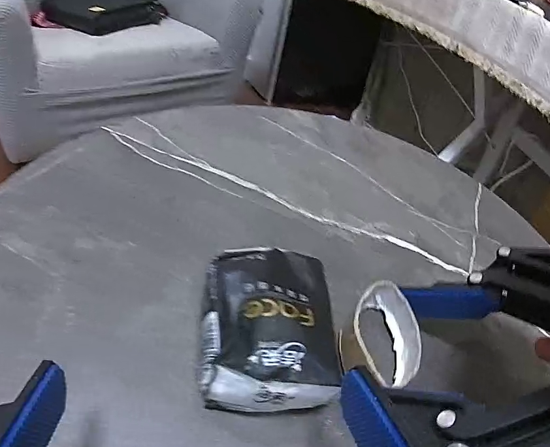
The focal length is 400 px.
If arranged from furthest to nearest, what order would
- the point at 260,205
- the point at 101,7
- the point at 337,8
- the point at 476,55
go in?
the point at 337,8 > the point at 101,7 > the point at 476,55 > the point at 260,205

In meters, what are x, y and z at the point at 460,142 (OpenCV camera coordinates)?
(0.575, -0.253, 1.120)

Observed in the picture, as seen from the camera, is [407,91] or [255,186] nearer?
[255,186]

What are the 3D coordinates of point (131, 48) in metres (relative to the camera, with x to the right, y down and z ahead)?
(-0.325, -0.429, 0.858)

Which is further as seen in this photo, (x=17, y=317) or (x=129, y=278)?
(x=129, y=278)

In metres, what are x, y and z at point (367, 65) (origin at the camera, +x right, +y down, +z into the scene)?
(0.413, -0.673, 1.594)

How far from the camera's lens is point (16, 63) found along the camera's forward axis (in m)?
0.685

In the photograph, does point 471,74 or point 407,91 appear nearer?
point 471,74

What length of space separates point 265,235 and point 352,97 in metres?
1.603

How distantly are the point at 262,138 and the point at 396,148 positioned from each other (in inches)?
5.25

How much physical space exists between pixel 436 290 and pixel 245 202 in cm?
12.6

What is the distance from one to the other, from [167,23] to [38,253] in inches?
41.86

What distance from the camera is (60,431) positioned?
123mm

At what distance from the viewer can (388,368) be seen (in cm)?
18.4

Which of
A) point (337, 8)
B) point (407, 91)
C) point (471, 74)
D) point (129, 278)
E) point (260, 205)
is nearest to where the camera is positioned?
point (129, 278)

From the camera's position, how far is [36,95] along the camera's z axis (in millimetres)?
757

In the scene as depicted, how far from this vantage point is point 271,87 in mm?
1519

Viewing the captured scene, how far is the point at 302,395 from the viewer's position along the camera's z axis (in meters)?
0.142

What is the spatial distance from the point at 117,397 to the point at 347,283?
13.4cm

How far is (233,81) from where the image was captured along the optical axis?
3.539 feet

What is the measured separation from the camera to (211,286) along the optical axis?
0.567ft

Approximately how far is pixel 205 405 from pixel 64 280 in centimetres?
9.3

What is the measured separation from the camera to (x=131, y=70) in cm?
87.1
